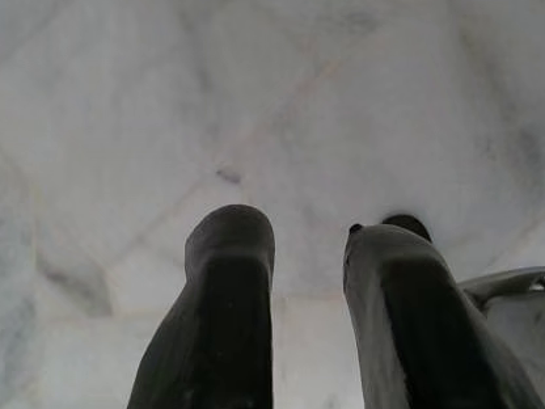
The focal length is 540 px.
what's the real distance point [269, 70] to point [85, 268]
35.1 cm
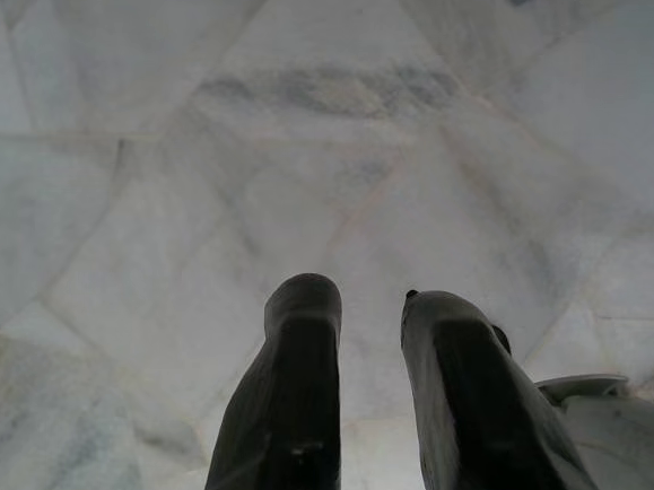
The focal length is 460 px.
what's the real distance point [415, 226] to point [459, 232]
6.3 cm
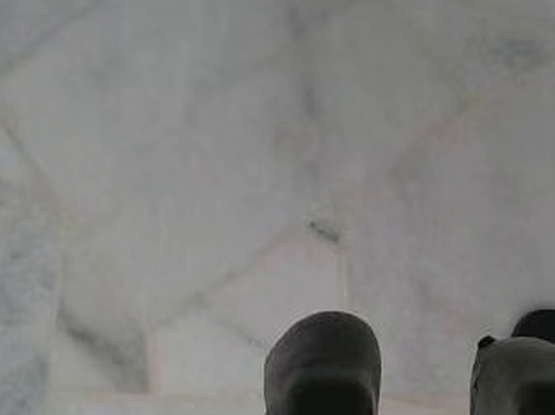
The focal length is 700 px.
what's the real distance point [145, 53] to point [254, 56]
11.3 cm
